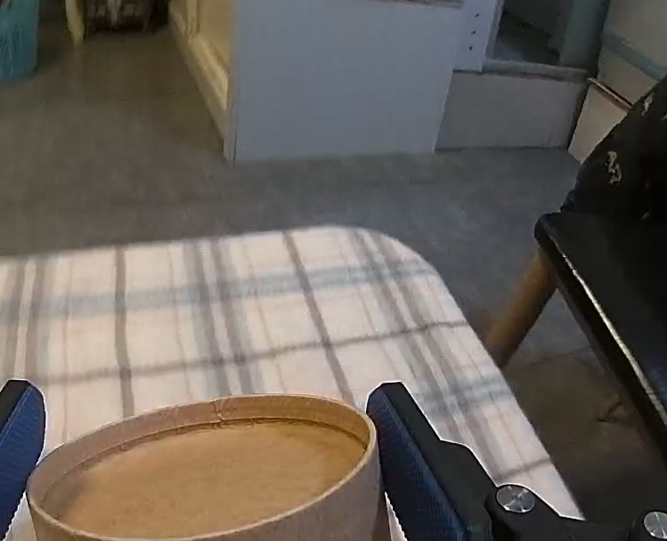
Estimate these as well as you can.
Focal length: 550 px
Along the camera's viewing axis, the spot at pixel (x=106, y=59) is 184.2 cm out.
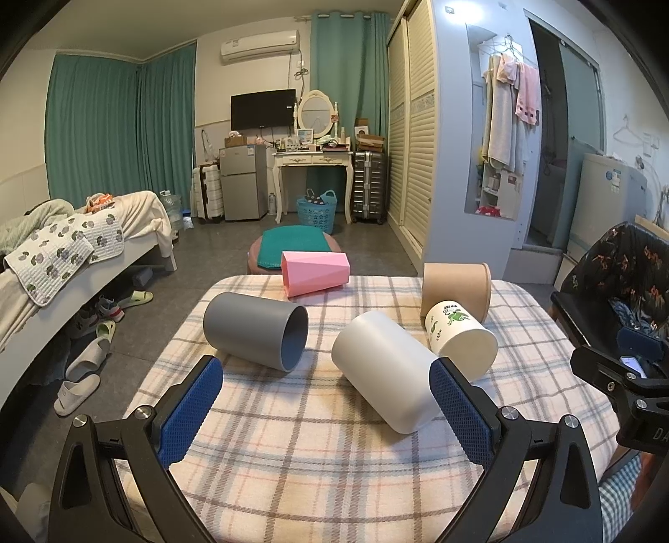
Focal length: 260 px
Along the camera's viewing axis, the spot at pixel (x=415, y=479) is 15.3 cm out.
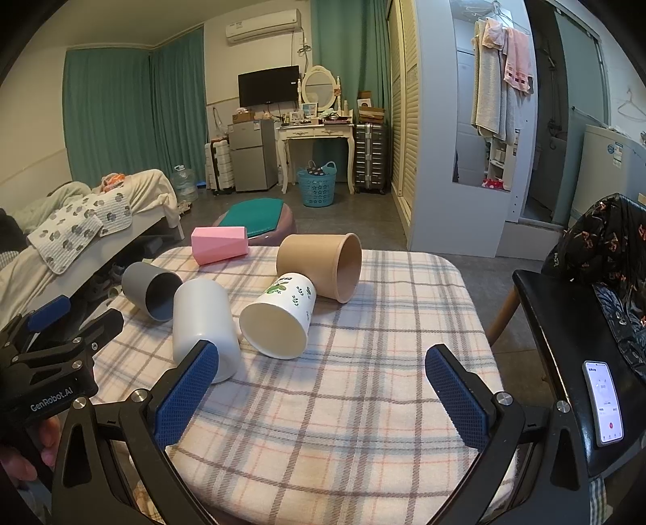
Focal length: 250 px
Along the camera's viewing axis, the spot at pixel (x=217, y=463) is 15.2 cm out.
